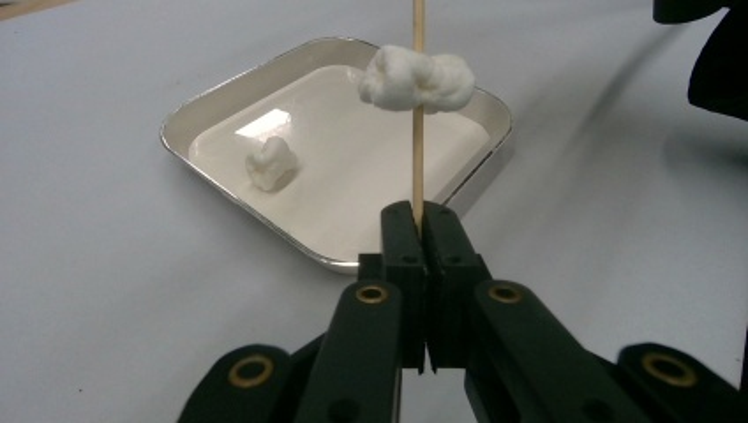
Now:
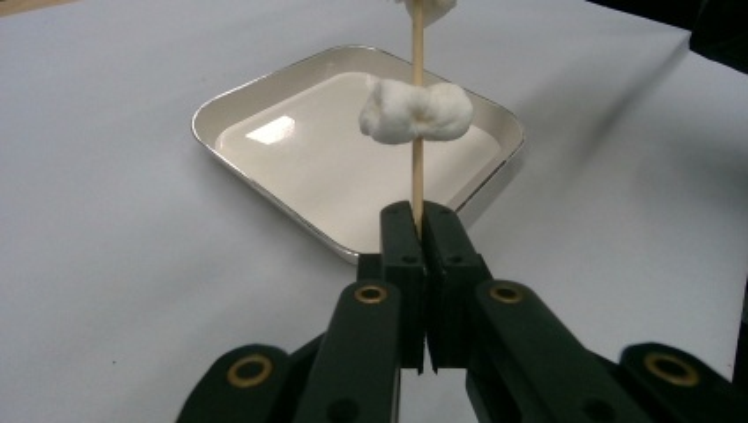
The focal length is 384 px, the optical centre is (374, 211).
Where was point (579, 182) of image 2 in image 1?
[573, 170]
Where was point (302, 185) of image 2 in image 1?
[281, 191]
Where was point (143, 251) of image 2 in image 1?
[114, 271]
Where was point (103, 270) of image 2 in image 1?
[71, 294]
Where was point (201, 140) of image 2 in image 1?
[172, 149]
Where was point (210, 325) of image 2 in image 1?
[186, 347]
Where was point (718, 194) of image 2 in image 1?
[719, 175]
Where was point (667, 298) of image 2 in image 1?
[668, 290]
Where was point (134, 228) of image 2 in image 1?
[105, 246]
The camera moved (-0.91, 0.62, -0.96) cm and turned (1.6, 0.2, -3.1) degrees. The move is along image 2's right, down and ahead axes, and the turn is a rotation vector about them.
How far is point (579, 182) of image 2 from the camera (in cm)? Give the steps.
Same point in image 1: (573, 170)
Lens distortion: small
With the camera's turn undone = (573, 170) rotated by (-1.6, -0.2, 3.1) degrees = (572, 192)
Shift in y = 192 - 182 = 10 px
Pixels from centre = 192 - 211 = -19 px
Depth = (focal length · move down - pixels from centre · move ahead) / shift = (384 · 0.62 - (-19) · (-0.96)) / 10 = (238.08 - 18.24) / 10 = 219.84 / 10 = 22.0 cm
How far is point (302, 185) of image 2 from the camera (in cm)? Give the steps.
Same point in image 1: (281, 191)
Lens distortion: small
With the camera's turn undone = (281, 191) rotated by (-1.6, -0.2, 3.1) degrees = (281, 197)
Shift in x = 281 - 302 = -21 px
Pixels from centre = 281 - 374 = -93 px
Depth = (focal length · move right - pixels from centre · move ahead) / shift = (384 · (-0.91) - (-93) · (-0.96)) / (-21) = (-349.44 - 89.28) / (-21) = -438.72 / (-21) = 20.9 cm
